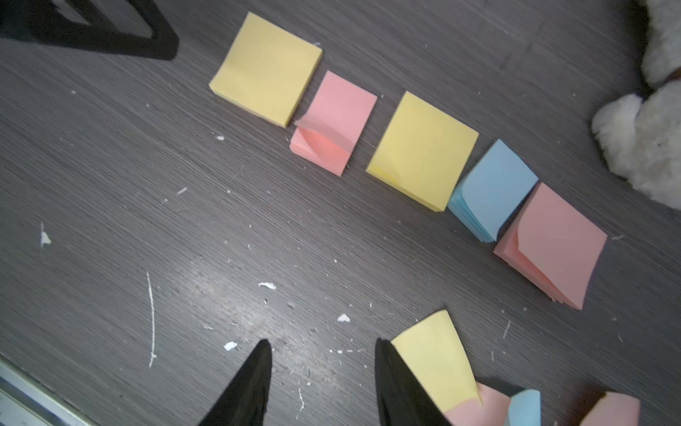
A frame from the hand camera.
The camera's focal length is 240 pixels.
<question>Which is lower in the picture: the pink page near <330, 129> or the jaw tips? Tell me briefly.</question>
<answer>The jaw tips are lower in the picture.</answer>
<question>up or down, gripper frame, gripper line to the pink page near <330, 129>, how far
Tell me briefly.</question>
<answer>Approximately 5.7 cm up.</answer>
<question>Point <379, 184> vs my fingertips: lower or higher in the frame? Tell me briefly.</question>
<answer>In the frame, point <379, 184> appears higher than the fingertips.</answer>
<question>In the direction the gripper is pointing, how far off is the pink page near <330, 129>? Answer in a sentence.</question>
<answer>I'd say 15.7 cm.</answer>
